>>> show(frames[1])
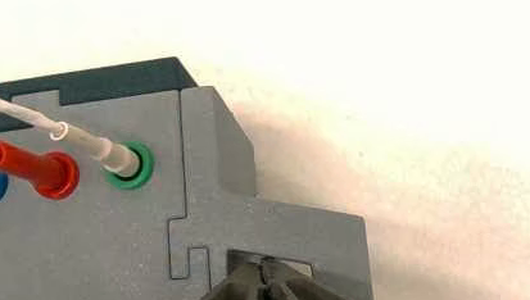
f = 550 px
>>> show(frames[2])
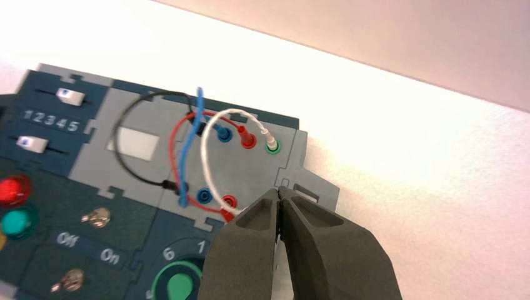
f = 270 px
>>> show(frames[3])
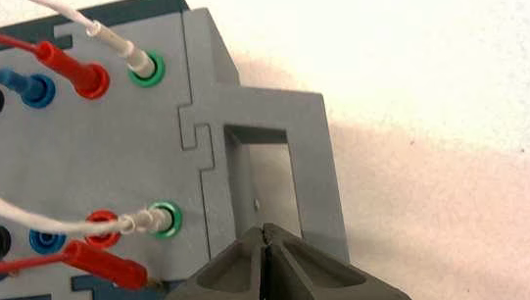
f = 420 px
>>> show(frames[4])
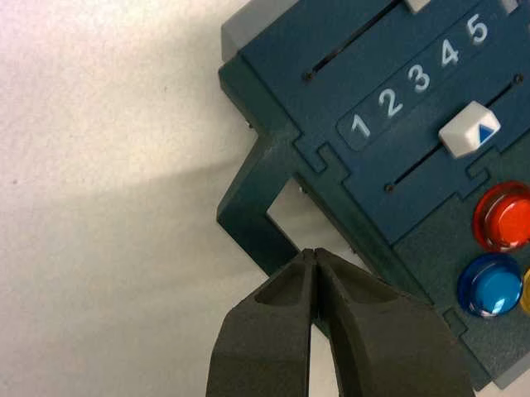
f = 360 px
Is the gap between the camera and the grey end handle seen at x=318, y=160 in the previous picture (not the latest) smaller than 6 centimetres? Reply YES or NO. NO
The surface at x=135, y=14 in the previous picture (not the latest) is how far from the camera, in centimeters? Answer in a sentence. The range from the camera to the surface at x=135, y=14 in the previous picture (not the latest) is 16 centimetres.
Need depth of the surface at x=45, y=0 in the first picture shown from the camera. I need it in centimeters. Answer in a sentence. The depth of the surface at x=45, y=0 in the first picture shown is 27 centimetres.
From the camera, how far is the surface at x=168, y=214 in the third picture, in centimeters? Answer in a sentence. The camera is separated from the surface at x=168, y=214 in the third picture by 15 centimetres.
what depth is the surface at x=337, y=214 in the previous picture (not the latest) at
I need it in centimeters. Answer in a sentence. The distance from the camera to the surface at x=337, y=214 in the previous picture (not the latest) is 14 centimetres.
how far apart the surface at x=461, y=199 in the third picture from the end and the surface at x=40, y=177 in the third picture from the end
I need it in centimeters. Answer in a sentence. Measured point to point, the surface at x=461, y=199 in the third picture from the end and the surface at x=40, y=177 in the third picture from the end are 43 centimetres apart.
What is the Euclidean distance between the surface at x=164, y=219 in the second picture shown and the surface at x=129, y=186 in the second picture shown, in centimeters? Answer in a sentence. The direct distance between the surface at x=164, y=219 in the second picture shown and the surface at x=129, y=186 in the second picture shown works out to 5 centimetres.
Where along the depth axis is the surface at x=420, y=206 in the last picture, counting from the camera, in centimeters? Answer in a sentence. The distance between the lens and the surface at x=420, y=206 in the last picture is 15 centimetres.
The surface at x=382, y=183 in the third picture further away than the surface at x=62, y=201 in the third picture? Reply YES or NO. YES
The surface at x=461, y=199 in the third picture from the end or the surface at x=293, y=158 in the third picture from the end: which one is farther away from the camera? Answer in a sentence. Checking the surface at x=461, y=199 in the third picture from the end against the surface at x=293, y=158 in the third picture from the end, the farther from the camera turns out to be the surface at x=461, y=199 in the third picture from the end.
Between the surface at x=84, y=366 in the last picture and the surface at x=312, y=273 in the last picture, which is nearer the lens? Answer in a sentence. Checking the surface at x=312, y=273 in the last picture against the surface at x=84, y=366 in the last picture, the one with less depth is the surface at x=312, y=273 in the last picture.
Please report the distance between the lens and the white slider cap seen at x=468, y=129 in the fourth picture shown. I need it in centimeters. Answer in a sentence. Along the camera's viewing axis, the white slider cap seen at x=468, y=129 in the fourth picture shown is 13 centimetres out.
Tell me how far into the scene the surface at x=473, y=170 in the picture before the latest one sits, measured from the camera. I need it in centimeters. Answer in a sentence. The surface at x=473, y=170 in the picture before the latest one appears at a camera distance of 22 centimetres.
